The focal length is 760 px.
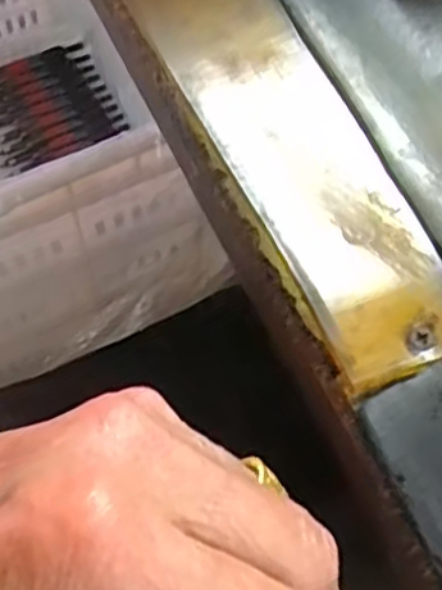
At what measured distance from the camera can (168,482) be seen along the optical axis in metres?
0.14

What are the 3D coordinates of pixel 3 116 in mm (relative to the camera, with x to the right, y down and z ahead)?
(-215, -176, 720)

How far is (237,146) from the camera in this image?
0.26m

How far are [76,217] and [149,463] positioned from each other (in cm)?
33.3

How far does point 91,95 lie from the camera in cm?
72.9

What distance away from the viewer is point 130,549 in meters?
0.13

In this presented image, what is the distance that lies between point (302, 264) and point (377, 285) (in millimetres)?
23

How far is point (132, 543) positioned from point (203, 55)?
20.1cm

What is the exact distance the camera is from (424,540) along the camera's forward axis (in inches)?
8.19

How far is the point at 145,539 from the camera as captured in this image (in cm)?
13.0

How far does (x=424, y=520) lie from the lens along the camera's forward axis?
0.21 meters

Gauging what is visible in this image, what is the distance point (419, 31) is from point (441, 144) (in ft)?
0.19

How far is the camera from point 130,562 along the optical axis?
0.415 ft

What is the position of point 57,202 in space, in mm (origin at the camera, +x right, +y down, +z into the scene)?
(-91, -52, 415)

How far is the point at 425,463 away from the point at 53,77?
61.5cm

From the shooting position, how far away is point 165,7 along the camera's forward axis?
29.2 cm

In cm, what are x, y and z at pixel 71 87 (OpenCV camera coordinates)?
(-14.9, -20.5, 72.8)
